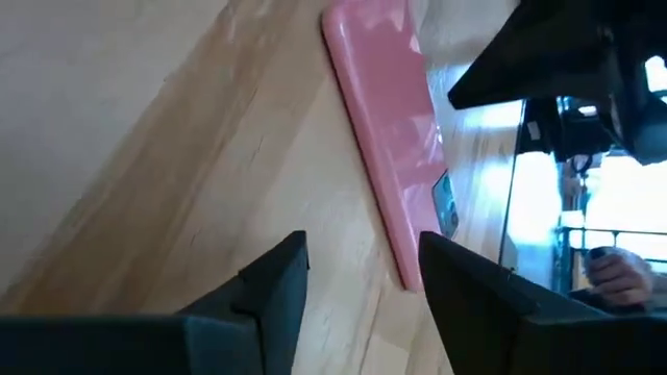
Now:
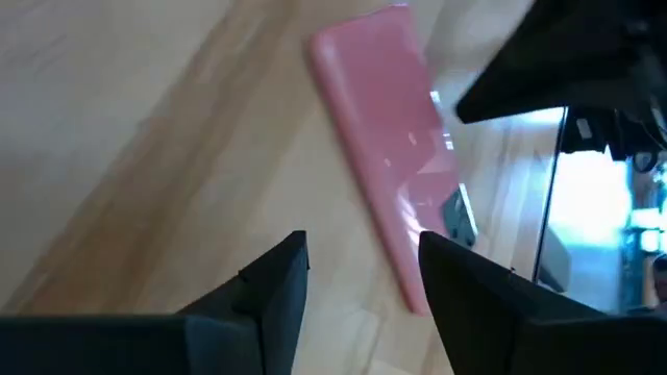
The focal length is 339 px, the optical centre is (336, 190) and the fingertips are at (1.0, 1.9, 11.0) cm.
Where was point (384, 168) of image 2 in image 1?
[387, 155]
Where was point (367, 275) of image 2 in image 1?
[368, 252]
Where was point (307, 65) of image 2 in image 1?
[322, 38]
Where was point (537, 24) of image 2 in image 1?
[524, 21]
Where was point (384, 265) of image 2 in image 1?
[383, 242]
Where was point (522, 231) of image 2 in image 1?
[488, 229]
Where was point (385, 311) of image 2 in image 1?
[382, 288]
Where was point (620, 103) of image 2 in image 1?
[590, 96]
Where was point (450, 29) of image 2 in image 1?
[434, 25]
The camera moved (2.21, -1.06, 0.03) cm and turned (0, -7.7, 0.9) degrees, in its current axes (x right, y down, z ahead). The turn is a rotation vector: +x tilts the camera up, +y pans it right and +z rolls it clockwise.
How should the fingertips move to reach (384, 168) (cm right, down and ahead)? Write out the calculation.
Same point in image 1: (387, 155)
Lens distortion: small
With the camera's turn undone = (387, 155) rotated by (0, 7.7, -0.9) degrees = (434, 153)
Shift in x = 434 − 384 = 50 px
Pixels from centre = 434 − 336 = 98 px
Depth = (focal length × move right − pixels from centre × move ahead) / shift = (339 × 2.21 − 98 × 0.03) / 50 = (749.19 − 2.94) / 50 = 746.25 / 50 = 14.9 cm
Right of the camera = (x − centre x) × depth / focal length = (384 − 336) × 14.9 / 339 = 2.1 cm
Down from the camera = (y − centre y) × depth / focal length = (168 − 190) × 14.9 / 339 = -1.0 cm
Offset = (right, down, depth) − fingertips = (2.1, -1.0, 14.9) − (1.0, 1.9, 11.0) = (1.1, -2.9, 3.9) cm
Between the fingers? no
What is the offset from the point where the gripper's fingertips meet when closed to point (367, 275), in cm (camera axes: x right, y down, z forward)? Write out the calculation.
Same point in image 1: (368, 252)
Lens distortion: small
With the camera's turn undone = (368, 252) rotated by (0, 7.7, -0.9) degrees = (416, 253)
Shift in x = 416 − 367 = 49 px
Pixels from centre = 416 − 336 = 80 px
Depth = (focal length × move right − pixels from centre × move ahead) / shift = (339 × 2.21 − 80 × 0.03) / 49 = (749.19 − 2.4) / 49 = 746.79 / 49 = 15.2 cm
Right of the camera = (x − centre x) × depth / focal length = (367 − 336) × 15.2 / 339 = 1.4 cm
Down from the camera = (y − centre y) × depth / focal length = (275 − 190) × 15.2 / 339 = 3.8 cm
Offset = (right, down, depth) − fingertips = (1.4, 3.8, 15.2) − (1.0, 1.9, 11.0) = (0.4, 1.9, 4.2) cm
Between the fingers? no
